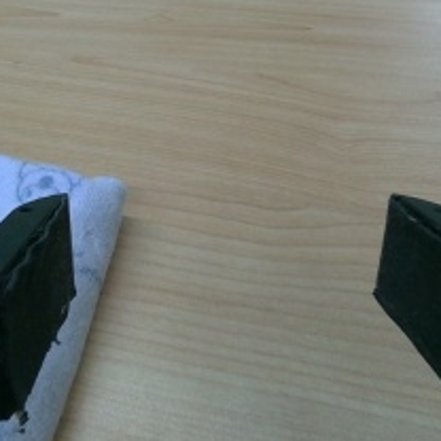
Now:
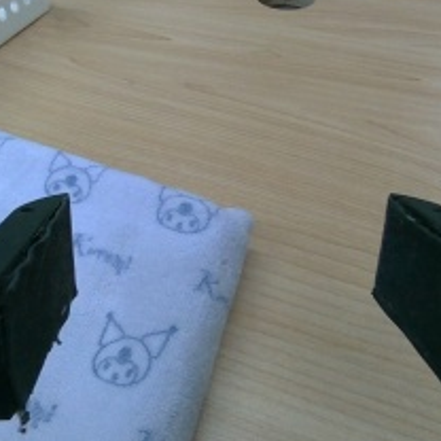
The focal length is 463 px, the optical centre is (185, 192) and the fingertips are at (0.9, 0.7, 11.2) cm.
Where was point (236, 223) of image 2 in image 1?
[102, 191]
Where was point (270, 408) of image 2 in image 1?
[147, 376]
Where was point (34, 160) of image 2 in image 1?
out of view
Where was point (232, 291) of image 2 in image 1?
[101, 262]
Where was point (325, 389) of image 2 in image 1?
[204, 349]
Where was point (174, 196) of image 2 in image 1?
[35, 170]
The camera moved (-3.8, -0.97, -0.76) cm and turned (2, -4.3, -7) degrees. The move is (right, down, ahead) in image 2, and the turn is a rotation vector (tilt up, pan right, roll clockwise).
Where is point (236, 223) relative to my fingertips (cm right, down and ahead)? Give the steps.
Same point in image 1: (102, 191)
Lens distortion: small
Corrected for the turn = (102, 191) rotated by (-2, 4.3, 7) degrees = (137, 199)
Shift in x = 137 − 236 = -99 px
Pixels from centre = 137 − 185 = -48 px
Depth = (focal length × move right − pixels from centre × move ahead) / shift = (463 × (-3.8) − (-48) × (-0.76)) / (-99) = (-1759.4 − 36.48) / (-99) = -1795.88 / (-99) = 18.1 cm
Right of the camera = (x − centre x) × depth / focal length = (236 − 185) × 18.1 / 463 = 2.0 cm
Down from the camera = (y − centre y) × depth / focal length = (223 − 192) × 18.1 / 463 = 1.2 cm
From the fingertips = (right, down, depth) − fingertips = (2.0, 1.2, 18.1) − (0.9, 0.7, 11.2) = (1.1, 0.5, 6.9) cm
Between the fingers? no
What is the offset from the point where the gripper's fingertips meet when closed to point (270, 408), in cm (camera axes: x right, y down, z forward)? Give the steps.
Same point in image 1: (147, 376)
Lens distortion: small
Corrected for the turn = (147, 376) rotated by (-2, 4.3, 7) degrees = (158, 390)
Shift in x = 158 − 270 = -112 px
Pixels from centre = 158 − 185 = -27 px
Depth = (focal length × move right − pixels from centre × move ahead) / shift = (463 × (-3.8) − (-27) × (-0.76)) / (-112) = (-1759.4 − 20.52) / (-112) = -1779.92 / (-112) = 15.9 cm
Right of the camera = (x − centre x) × depth / focal length = (270 − 185) × 15.9 / 463 = 2.9 cm
Down from the camera = (y − centre y) × depth / focal length = (408 − 192) × 15.9 / 463 = 7.4 cm
From the fingertips = (right, down, depth) − fingertips = (2.9, 7.4, 15.9) − (0.9, 0.7, 11.2) = (2.0, 6.7, 4.7) cm
Between the fingers? no
